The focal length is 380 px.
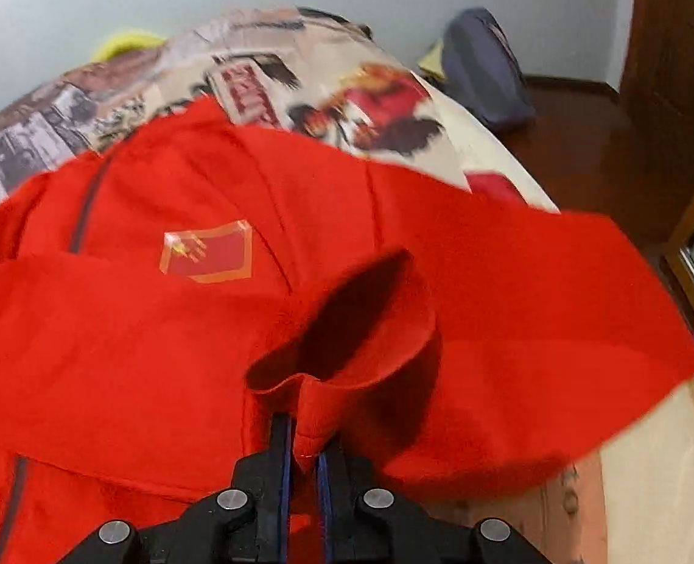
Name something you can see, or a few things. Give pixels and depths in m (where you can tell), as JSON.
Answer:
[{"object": "red jacket", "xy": [162, 357], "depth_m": 0.172}, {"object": "grey backpack", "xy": [484, 71], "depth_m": 1.066}, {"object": "printed bedspread", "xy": [246, 71], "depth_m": 0.378}, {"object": "brown door", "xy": [691, 53]}]

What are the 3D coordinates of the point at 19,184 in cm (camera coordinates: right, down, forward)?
(-43.9, -15.8, 35.8)

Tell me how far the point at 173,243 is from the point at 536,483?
0.247 metres

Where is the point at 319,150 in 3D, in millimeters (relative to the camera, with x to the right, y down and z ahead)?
(-19, -102, 278)

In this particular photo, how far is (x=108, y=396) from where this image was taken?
158 millimetres

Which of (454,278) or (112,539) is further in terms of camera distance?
(454,278)

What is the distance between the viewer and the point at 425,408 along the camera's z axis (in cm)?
14.1

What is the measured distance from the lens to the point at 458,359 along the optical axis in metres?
0.160

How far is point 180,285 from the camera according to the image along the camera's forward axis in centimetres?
20.3

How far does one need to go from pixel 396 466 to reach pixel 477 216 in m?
0.147

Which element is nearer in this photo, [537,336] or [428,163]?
[537,336]

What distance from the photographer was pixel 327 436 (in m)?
0.091

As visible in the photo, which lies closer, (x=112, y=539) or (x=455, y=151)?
(x=112, y=539)

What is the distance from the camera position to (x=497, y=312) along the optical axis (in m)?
0.178

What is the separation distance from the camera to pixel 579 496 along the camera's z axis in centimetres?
12.9

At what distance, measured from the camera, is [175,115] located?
326 millimetres

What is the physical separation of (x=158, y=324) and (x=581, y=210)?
114.6cm

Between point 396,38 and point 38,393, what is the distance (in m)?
1.441
